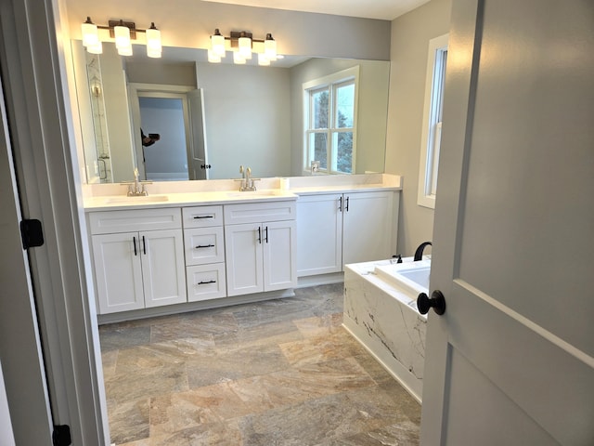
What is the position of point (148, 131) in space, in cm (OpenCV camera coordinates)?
(-128, -78, 324)

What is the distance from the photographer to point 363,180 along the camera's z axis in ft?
12.9

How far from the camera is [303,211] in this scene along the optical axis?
3.46 meters

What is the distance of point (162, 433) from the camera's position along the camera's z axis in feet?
5.99

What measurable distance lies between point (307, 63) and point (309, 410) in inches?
116

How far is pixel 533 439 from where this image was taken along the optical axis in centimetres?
78

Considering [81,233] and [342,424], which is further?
[342,424]

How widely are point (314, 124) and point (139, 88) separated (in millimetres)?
1631

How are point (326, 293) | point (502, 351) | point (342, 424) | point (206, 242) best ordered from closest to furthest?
point (502, 351) → point (342, 424) → point (206, 242) → point (326, 293)

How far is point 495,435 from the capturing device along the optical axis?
884 millimetres

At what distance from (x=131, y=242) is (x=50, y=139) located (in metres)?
1.74

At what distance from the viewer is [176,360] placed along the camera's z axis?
2438mm

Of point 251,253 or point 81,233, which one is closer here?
point 81,233

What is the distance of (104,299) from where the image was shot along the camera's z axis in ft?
9.18

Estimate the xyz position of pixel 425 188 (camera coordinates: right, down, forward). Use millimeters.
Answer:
(1152, -312, 3387)

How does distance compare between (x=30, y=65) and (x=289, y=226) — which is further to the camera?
(x=289, y=226)

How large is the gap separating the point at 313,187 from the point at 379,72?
51.1 inches

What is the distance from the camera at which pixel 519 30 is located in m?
0.76

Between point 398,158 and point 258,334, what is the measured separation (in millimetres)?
2154

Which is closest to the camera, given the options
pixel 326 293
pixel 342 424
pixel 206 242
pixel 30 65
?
pixel 30 65

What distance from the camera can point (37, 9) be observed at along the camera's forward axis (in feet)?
3.56

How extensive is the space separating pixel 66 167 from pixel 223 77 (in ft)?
8.06

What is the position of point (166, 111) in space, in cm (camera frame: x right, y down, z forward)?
(-113, -97, 327)
